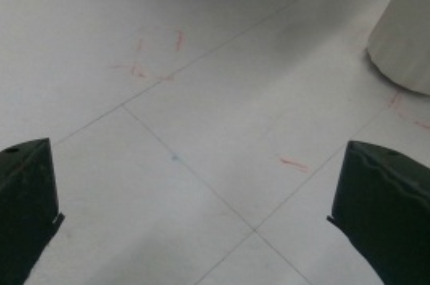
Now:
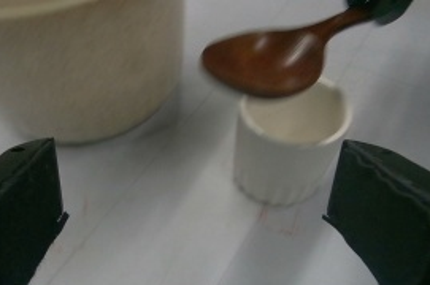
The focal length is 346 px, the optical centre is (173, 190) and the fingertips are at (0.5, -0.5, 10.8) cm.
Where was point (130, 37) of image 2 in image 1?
out of view
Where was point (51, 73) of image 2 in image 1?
out of view
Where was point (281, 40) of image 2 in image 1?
out of view
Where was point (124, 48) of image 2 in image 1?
out of view
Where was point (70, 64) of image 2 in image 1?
out of view
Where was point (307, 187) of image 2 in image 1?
out of view
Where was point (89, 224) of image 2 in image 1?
[180, 60]
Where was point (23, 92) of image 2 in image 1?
out of view
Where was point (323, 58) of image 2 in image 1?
out of view
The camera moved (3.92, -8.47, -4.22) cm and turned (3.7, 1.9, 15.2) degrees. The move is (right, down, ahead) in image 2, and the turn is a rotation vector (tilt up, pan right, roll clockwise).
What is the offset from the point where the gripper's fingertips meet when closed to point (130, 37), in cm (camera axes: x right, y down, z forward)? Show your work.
Match in image 1: out of view, so can't triangulate
Estimated depth ≈ 20.6 cm
Right of the camera = (x − centre x) × depth ÷ focal length = (130 − 173) × 20.6 ÷ 346 = -2.6 cm
Down from the camera = (y − centre y) × depth ÷ focal length = (37 − 190) × 20.6 ÷ 346 = -9.1 cm
From the fingertips = (right, down, depth) − fingertips = (-2.6, -9.1, 20.6) − (0.5, -0.5, 10.8) = (-3.1, -8.6, 9.8) cm
Between the fingers? no
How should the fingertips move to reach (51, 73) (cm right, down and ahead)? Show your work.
Match in image 1: out of view, so can't triangulate
Estimated depth ≈ 20.7 cm
Right of the camera = (x − centre x) × depth ÷ focal length = (51 − 173) × 20.7 ÷ 346 = -7.3 cm
Down from the camera = (y − centre y) × depth ÷ focal length = (73 − 190) × 20.7 ÷ 346 = -7.0 cm
From the fingertips = (right, down, depth) − fingertips = (-7.3, -7.0, 20.7) − (0.5, -0.5, 10.8) = (-7.8, -6.5, 9.9) cm
Between the fingers? no
